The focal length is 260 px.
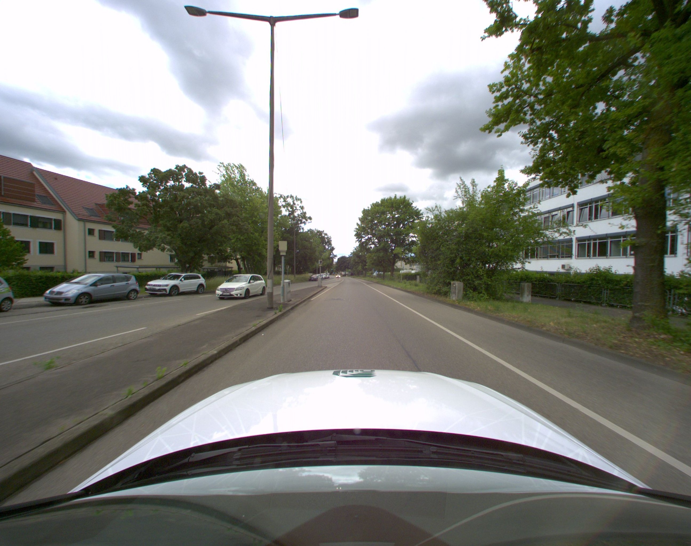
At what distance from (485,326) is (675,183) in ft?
14.8

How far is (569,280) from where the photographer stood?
14109 millimetres

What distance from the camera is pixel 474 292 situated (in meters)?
12.4

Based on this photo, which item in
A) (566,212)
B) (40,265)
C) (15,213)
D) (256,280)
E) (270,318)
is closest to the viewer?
(270,318)

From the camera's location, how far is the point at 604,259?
2465cm

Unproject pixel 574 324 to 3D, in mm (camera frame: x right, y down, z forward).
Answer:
(5507, 1278, 6352)

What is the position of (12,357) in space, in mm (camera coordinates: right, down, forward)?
(-6280, 1586, 4803)

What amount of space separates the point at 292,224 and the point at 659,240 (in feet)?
160

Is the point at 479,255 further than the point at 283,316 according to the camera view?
Yes

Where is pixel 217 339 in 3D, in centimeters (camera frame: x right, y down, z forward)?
(-281, 143, 550)

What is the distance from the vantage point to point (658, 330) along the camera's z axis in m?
4.65

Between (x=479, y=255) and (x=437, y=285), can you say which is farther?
(x=437, y=285)

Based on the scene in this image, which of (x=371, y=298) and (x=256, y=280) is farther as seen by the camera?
(x=256, y=280)

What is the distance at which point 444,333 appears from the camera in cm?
665

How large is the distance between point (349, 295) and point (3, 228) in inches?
1108

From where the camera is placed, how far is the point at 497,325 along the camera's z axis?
24.7 feet

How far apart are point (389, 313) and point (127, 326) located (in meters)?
8.23

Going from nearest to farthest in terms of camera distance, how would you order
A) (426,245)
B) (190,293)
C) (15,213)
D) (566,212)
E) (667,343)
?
(667,343)
(566,212)
(426,245)
(190,293)
(15,213)

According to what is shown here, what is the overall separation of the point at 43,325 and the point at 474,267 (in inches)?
671

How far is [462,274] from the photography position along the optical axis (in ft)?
45.4

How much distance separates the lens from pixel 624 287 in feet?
36.6

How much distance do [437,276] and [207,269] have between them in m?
44.7

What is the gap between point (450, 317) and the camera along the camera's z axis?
885 centimetres
